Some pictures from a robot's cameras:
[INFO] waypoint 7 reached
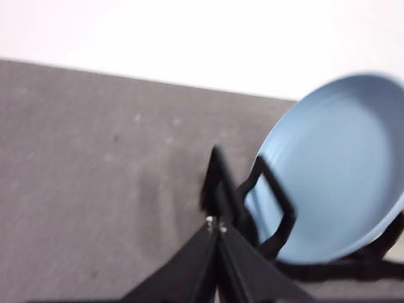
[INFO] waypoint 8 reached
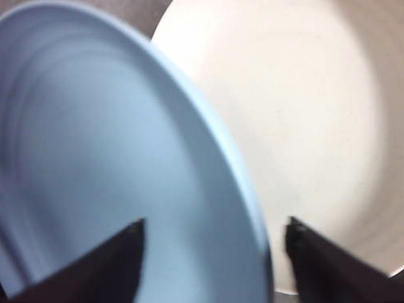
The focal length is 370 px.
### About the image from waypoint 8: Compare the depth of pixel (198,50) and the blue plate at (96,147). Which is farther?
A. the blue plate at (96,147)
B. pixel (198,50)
B.

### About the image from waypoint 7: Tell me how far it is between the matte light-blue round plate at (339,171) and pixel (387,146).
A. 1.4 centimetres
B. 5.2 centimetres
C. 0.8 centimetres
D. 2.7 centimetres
B.

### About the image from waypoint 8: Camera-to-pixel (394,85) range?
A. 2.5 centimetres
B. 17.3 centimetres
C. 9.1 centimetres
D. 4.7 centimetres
B.

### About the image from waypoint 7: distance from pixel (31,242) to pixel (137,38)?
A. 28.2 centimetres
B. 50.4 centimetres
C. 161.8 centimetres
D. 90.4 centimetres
B.

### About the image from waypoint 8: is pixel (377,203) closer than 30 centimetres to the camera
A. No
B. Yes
B.

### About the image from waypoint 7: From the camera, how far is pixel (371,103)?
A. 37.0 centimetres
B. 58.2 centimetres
A.

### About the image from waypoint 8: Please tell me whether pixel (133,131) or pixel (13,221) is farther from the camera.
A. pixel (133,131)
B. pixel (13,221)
B.

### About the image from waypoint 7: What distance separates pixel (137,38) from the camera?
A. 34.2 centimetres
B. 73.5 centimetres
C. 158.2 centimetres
B.

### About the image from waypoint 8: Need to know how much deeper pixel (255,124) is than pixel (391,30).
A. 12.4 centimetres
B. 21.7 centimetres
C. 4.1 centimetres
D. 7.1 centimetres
D.

